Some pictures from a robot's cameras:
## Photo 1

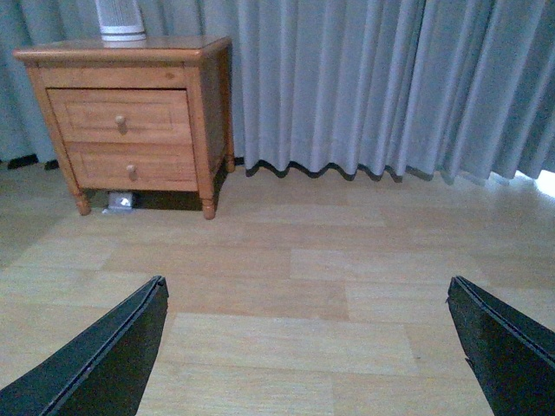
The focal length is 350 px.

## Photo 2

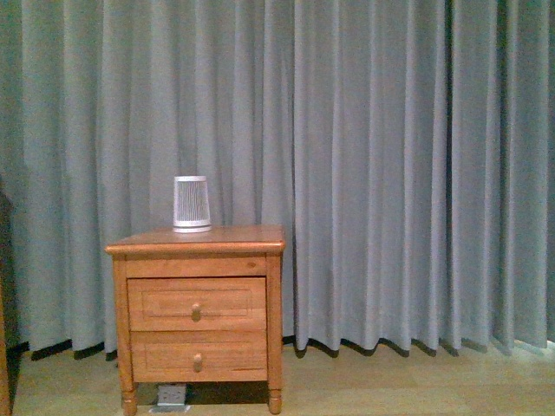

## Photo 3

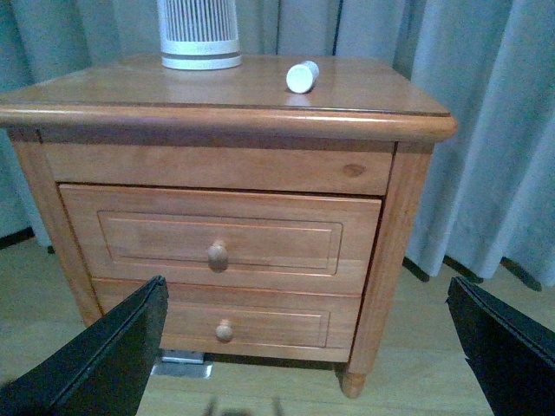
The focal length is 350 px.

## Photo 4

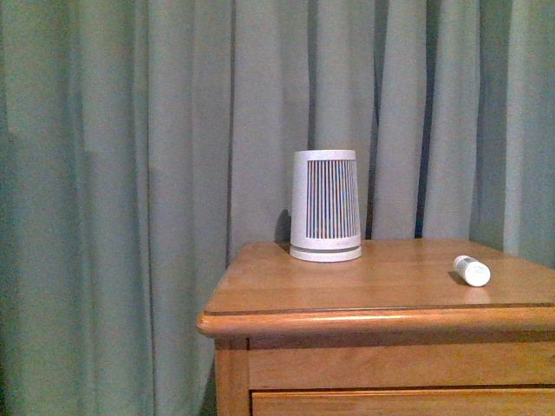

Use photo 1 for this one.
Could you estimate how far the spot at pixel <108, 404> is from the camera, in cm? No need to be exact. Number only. 7
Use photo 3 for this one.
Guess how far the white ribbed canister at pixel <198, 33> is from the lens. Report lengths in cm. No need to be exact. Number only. 51
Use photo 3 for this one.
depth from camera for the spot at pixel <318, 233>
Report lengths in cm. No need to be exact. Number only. 42
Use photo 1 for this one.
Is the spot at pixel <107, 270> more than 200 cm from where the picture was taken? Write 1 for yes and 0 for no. 0
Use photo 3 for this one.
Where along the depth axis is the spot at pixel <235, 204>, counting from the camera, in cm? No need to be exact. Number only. 40
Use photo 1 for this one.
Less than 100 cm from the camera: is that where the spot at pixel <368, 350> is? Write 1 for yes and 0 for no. 1
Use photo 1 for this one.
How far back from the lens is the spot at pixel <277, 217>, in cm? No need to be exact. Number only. 115
